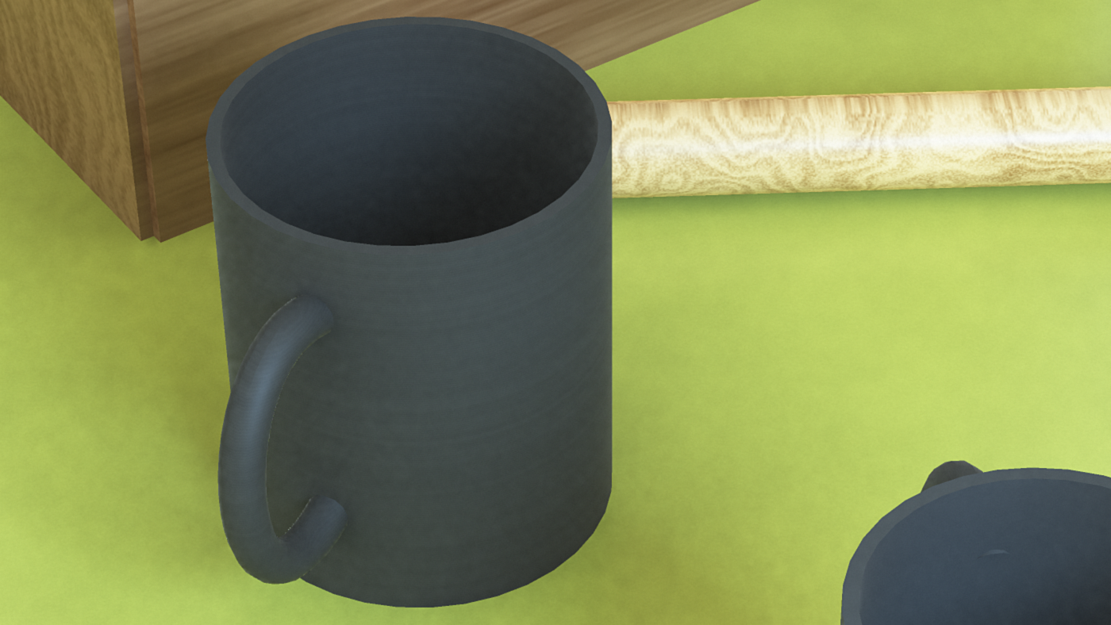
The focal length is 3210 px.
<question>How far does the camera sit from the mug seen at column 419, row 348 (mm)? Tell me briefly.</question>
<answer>Depth: 672 millimetres.</answer>
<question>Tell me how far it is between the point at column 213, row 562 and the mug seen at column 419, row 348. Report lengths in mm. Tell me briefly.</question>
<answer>My estimate is 92 millimetres.</answer>
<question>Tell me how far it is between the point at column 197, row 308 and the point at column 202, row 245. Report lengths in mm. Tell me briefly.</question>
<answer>It comes to 26 millimetres.</answer>
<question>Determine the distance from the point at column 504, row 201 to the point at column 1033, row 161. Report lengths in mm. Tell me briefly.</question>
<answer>~155 millimetres</answer>
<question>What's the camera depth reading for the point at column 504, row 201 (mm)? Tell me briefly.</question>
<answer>Roughly 747 millimetres from the viewpoint.</answer>
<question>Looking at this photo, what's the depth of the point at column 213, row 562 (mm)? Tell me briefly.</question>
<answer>Roughly 731 millimetres from the viewpoint.</answer>
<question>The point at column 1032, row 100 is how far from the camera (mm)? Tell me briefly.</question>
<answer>It's roughly 825 millimetres from the lens.</answer>
